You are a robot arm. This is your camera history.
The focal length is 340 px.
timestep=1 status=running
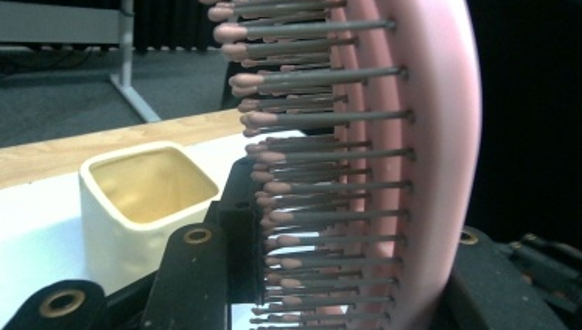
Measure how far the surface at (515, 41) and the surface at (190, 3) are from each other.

Roughly 194.5 cm.

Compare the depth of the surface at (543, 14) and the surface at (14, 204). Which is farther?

The more distant is the surface at (543, 14).

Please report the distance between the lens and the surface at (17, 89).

It's about 147.3 cm away.

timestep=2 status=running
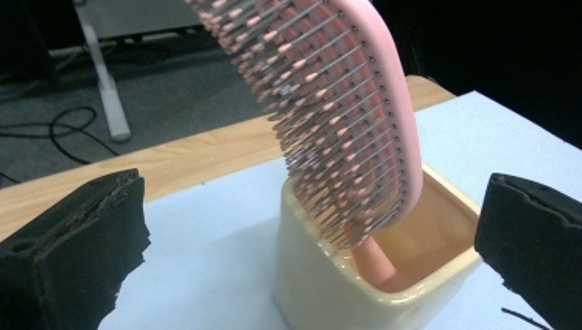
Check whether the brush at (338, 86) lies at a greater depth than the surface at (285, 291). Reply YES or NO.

NO

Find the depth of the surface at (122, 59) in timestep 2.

Close to 173.2 cm.

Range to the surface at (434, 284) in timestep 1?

Somewhere near 6.5 cm.

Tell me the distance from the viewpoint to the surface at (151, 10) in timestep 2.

Looks like 139.9 cm.

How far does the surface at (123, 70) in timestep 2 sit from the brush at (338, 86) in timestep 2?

It comes to 182.5 cm.

